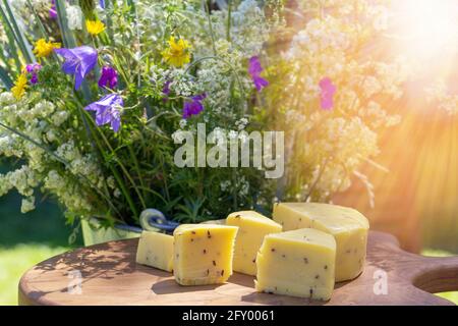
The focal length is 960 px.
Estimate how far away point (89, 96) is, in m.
1.034
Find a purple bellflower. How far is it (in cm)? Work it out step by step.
Pixel: (78, 62)
Endpoints: (75, 48), (78, 88)
Size in pixels = √((78 − 75)² + (88 − 48)²) = 40 px
Real size ≈ 3.9 cm
Distance from the camera = focal length × real size / size in pixels = 960 × 3.9 / 40 = 93.6 cm
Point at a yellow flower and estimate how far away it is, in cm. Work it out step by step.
Pixel: (177, 52)
Endpoints: (172, 64), (181, 39)
Size in pixels = √((181 − 172)² + (64 − 39)²) = 27 px
Real size ≈ 2.8 cm
Distance from the camera = focal length × real size / size in pixels = 960 × 2.8 / 27 = 99.6 cm
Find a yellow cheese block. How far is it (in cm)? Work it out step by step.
Pixel: (333, 225)
Endpoints: (280, 203), (364, 255)
Size in pixels = √((364 − 280)² + (255 − 203)²) = 99 px
Real size ≈ 10.1 cm
Distance from the camera = focal length × real size / size in pixels = 960 × 10.1 / 99 = 97.9 cm
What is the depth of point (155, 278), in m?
0.970
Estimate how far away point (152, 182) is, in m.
1.073
